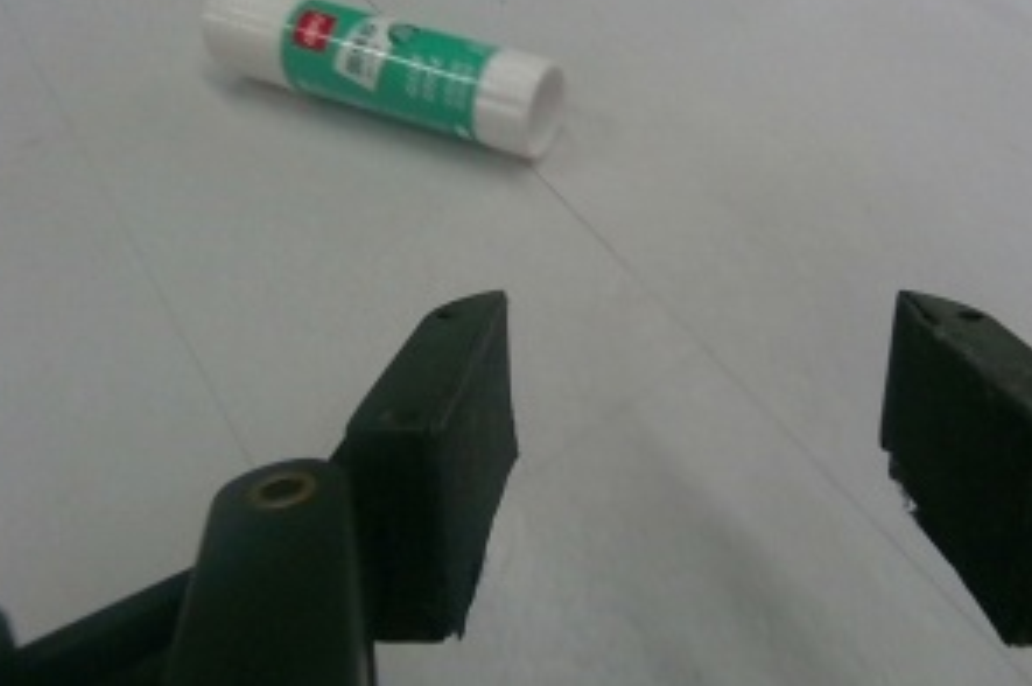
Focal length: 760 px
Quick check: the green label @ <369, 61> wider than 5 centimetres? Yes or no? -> No.
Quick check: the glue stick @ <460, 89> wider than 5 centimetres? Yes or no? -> No.
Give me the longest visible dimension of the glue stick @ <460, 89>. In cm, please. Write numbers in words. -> Ten centimetres.
